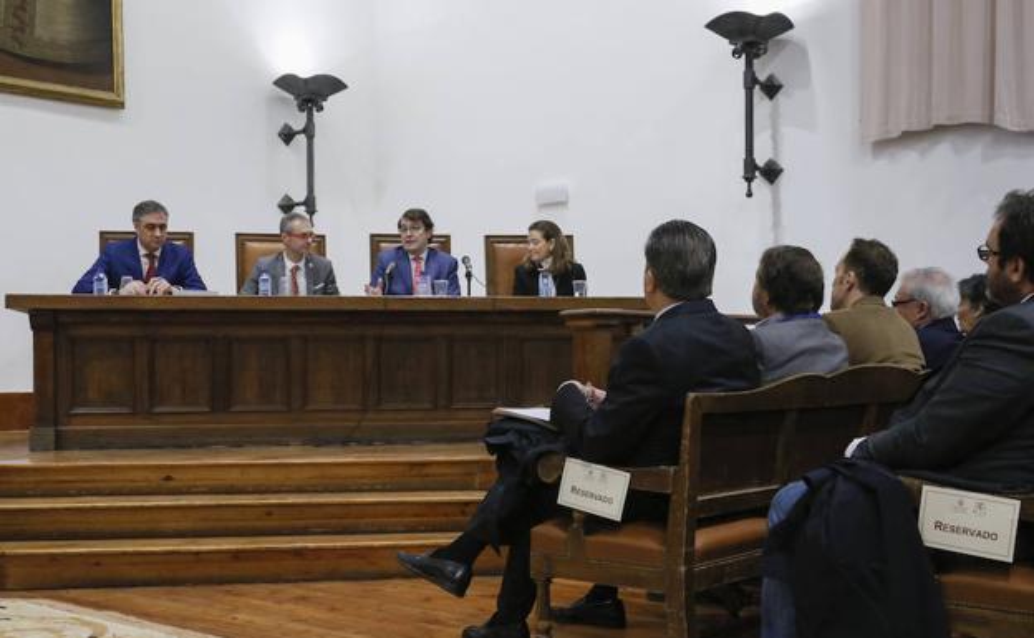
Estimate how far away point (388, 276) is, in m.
6.539
